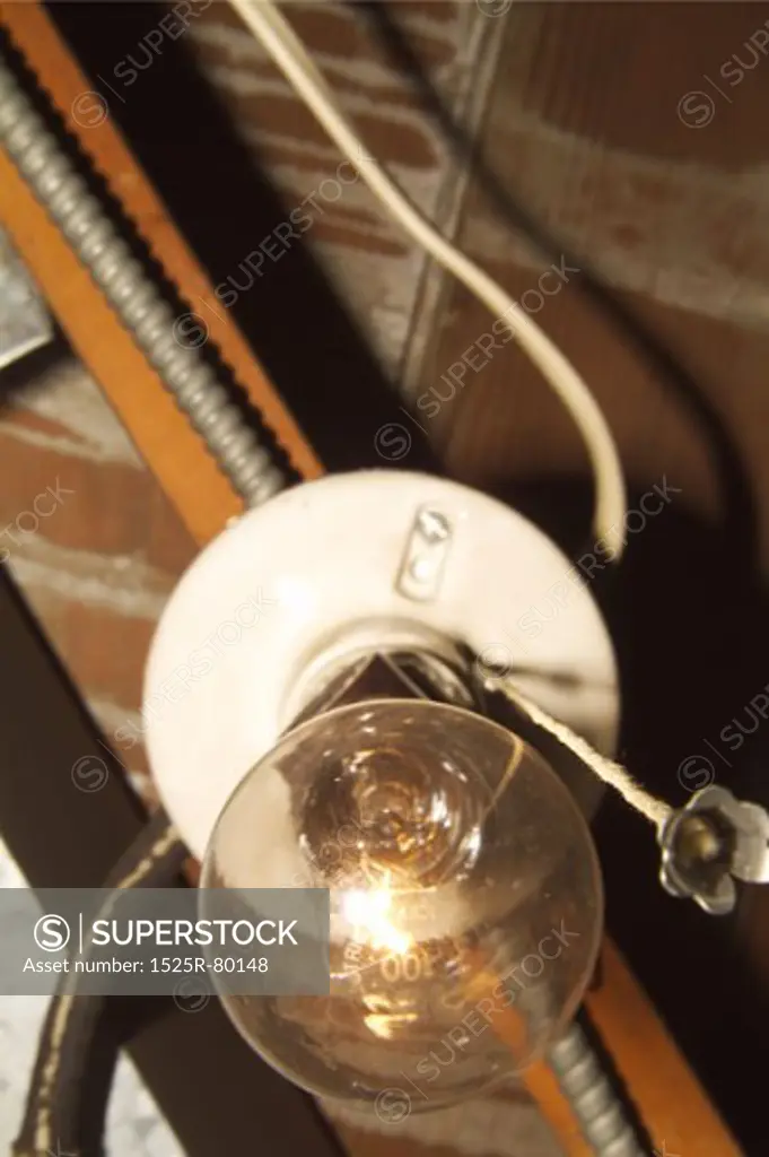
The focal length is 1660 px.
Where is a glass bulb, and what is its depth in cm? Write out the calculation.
Location: (417, 898)
Opposite edges: (372, 704), (459, 1099)
Span in pixels = sqrt((459 - 372)^2 + (1099 - 704)^2) = 404 px
Actual span ≈ 6.6 cm
Distance from the camera = focal length * actual span / span in pixels = 1660 * 6.6 / 404 = 27.1 cm
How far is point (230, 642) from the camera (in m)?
0.299
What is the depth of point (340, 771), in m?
0.277
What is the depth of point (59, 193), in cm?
32.2
